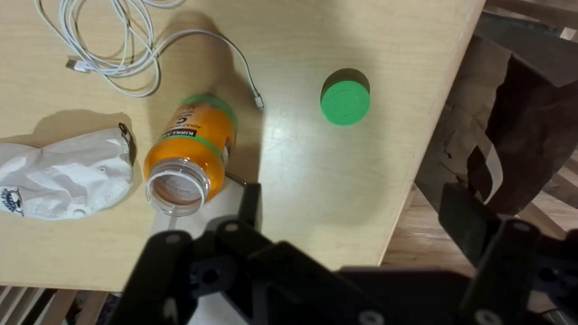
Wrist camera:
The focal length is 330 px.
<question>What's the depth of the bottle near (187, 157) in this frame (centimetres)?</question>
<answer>35.7</answer>
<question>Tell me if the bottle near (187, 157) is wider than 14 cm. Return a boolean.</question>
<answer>False</answer>
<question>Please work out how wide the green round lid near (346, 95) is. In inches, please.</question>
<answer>2.7</answer>
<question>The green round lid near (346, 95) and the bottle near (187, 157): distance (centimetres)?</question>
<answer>23.5</answer>
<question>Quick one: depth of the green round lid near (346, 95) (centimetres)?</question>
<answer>46.5</answer>
